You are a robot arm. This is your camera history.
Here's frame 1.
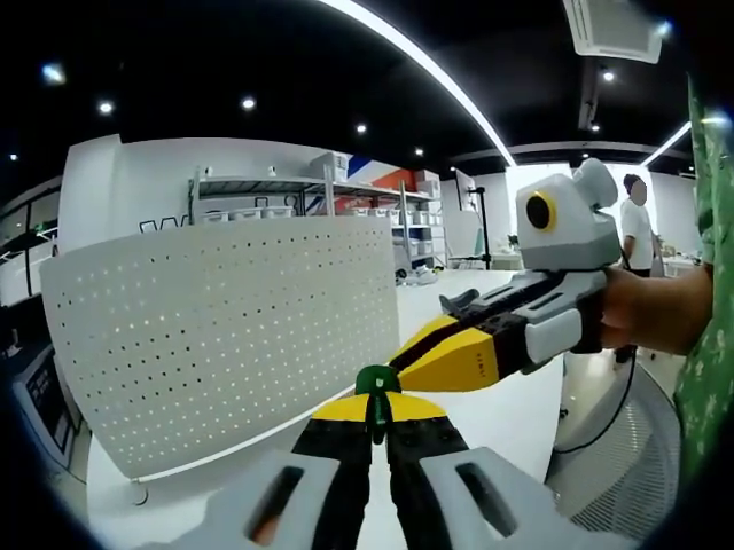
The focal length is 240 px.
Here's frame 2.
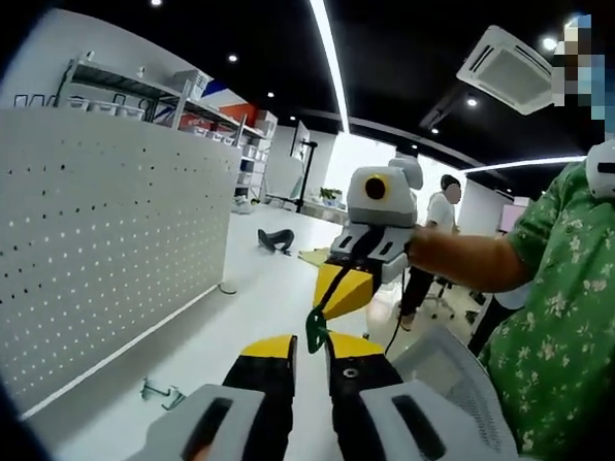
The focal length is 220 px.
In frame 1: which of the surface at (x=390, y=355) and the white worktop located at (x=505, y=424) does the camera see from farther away The surface at (x=390, y=355)
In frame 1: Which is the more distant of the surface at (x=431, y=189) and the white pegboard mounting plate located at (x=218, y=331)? The surface at (x=431, y=189)
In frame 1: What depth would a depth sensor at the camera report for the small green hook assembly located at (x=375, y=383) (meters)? 0.12 m
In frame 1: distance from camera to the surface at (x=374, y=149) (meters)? 3.98 m
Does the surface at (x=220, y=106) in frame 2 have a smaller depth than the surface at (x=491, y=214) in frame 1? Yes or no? Yes
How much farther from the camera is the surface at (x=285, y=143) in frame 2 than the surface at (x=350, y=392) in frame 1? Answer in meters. 4.86 m
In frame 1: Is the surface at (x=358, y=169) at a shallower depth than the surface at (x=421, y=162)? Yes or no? Yes
